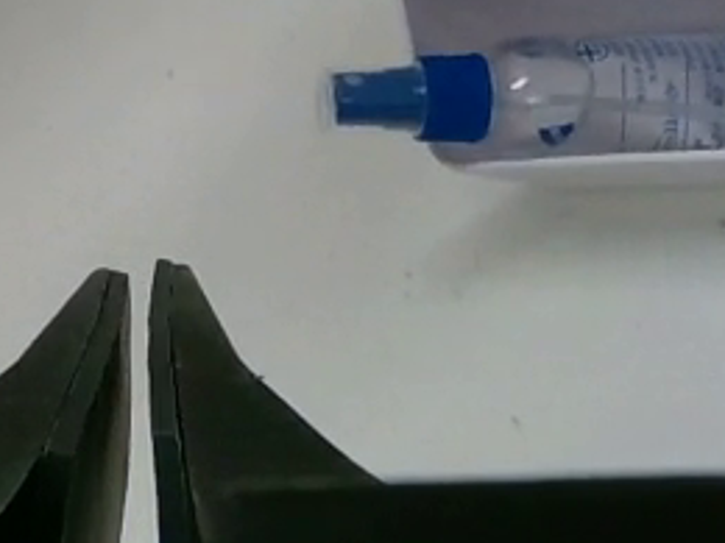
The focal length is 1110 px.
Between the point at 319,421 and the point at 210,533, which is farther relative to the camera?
the point at 319,421

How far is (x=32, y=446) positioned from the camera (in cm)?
8.5

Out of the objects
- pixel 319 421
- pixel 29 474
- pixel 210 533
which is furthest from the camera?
pixel 319 421

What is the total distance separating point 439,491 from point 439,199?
347mm

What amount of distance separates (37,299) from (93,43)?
0.385 ft

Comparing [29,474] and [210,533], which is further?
[29,474]

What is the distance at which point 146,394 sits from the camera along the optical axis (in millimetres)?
97

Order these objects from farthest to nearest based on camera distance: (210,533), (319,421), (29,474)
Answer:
(319,421), (29,474), (210,533)

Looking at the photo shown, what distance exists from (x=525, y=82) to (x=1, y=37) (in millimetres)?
317

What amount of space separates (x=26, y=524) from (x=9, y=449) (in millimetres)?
20

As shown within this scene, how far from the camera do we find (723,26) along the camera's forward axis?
0.940 feet

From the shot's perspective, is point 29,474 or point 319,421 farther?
point 319,421

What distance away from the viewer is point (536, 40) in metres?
0.284

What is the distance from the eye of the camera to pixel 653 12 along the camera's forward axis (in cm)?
28.3

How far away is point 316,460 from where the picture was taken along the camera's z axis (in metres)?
0.085

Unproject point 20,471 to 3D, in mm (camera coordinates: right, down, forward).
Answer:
(-25, 15, 79)

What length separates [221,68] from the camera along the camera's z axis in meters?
0.431

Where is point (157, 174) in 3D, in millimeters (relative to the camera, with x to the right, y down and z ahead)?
(-84, -40, 447)

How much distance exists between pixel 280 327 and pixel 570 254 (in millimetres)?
113

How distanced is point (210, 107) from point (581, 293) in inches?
6.47

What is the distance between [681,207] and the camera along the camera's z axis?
13.36 inches

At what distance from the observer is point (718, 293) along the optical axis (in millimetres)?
334

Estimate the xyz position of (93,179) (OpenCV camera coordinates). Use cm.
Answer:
(-11.6, -3.9, 46.6)
